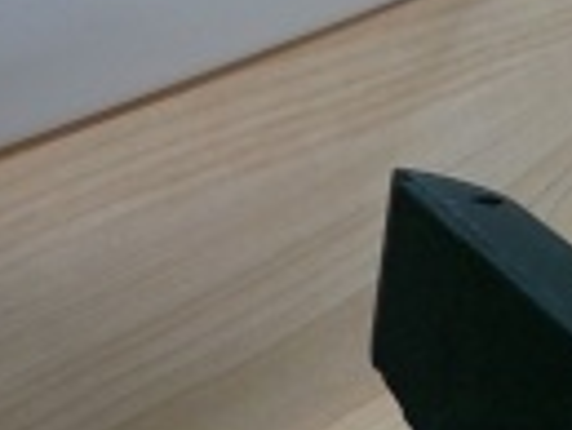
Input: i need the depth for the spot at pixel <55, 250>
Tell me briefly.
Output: Approximately 204mm.
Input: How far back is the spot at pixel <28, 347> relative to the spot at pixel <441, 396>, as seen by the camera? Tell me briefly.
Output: About 93mm further away.
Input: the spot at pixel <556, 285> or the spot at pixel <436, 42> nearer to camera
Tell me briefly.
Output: Pretty sure it's the spot at pixel <556, 285>.
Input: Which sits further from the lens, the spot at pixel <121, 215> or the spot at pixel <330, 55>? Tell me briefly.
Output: The spot at pixel <330, 55> is deeper.
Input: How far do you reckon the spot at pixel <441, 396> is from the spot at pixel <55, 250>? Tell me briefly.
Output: About 124mm.
